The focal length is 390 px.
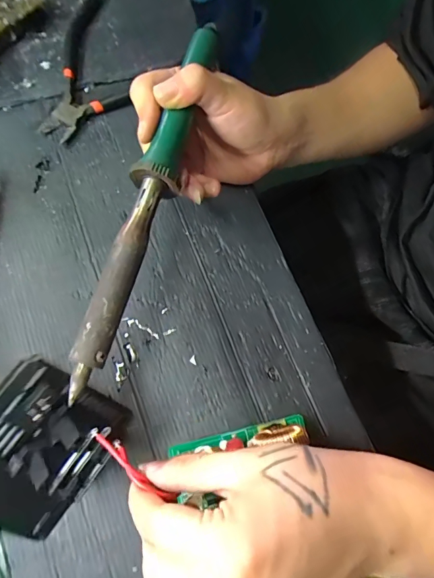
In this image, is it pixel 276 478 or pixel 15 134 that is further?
pixel 15 134

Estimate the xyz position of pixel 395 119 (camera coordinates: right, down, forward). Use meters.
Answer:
(0.173, -0.164, 0.376)

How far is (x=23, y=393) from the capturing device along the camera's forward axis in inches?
9.14

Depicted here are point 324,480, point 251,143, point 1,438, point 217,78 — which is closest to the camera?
point 324,480

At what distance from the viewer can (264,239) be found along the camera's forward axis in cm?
32.1

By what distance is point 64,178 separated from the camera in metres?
0.335

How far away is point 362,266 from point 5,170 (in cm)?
33.9

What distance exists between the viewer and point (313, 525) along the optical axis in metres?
0.169

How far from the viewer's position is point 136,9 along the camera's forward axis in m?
0.381

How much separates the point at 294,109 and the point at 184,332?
0.197 meters

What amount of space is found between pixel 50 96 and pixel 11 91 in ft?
0.121

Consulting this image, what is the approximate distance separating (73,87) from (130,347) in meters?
0.247

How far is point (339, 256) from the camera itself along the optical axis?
1.434 ft

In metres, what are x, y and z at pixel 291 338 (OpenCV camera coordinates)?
(0.057, 0.038, 0.300)

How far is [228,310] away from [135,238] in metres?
0.104

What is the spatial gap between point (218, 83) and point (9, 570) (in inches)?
13.60

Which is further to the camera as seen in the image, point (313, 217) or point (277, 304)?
point (313, 217)

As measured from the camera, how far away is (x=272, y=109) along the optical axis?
29.3 cm

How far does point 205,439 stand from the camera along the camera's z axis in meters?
0.267

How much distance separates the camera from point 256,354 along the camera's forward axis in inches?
11.69

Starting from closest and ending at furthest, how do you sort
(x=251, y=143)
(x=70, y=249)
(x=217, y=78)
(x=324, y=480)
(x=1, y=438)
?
(x=324, y=480) < (x=1, y=438) < (x=217, y=78) < (x=251, y=143) < (x=70, y=249)

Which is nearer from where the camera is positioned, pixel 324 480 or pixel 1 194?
pixel 324 480

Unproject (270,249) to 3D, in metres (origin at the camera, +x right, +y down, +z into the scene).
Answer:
(0.044, -0.032, 0.318)
